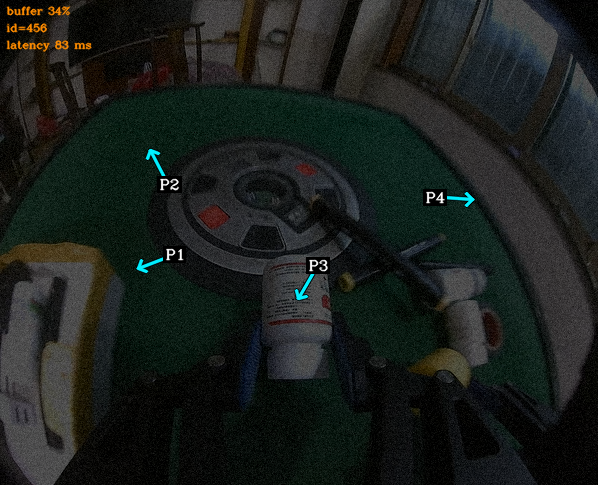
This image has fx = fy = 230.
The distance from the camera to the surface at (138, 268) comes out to 15 centimetres.
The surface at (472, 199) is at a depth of 35 centimetres.
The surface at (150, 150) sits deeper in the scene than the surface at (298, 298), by 13 centimetres.
